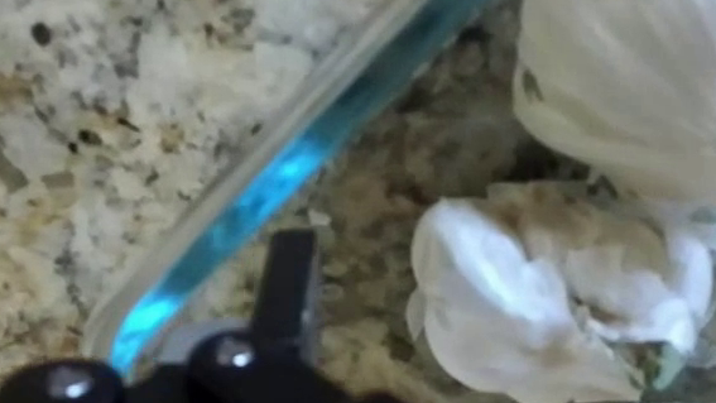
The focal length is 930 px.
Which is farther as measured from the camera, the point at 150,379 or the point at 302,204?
the point at 302,204

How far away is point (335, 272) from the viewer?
208mm

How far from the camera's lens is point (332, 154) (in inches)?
7.68

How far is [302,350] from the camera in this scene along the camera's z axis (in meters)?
0.124

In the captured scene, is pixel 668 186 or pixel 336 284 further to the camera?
pixel 336 284

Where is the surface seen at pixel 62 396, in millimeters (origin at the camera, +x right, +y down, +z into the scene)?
(-33, 22, 105)

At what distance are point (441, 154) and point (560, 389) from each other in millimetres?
53

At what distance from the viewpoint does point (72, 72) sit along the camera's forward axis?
19.3 cm

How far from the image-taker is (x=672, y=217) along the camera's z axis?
16.6 cm

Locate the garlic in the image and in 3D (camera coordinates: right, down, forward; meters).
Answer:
(710,20), at (0.050, -0.026, 0.130)

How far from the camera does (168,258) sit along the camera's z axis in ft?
0.693

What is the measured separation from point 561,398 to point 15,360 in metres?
0.133

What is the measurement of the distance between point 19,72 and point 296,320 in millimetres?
101

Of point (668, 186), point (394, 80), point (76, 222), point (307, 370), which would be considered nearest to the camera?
point (307, 370)

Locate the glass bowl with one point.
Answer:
(390, 72)

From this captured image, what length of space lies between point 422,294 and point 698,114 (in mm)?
66

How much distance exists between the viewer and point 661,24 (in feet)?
0.438

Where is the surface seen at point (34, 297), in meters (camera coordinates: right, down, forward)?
(-0.075, 0.022, 0.220)

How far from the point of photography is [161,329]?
220 mm
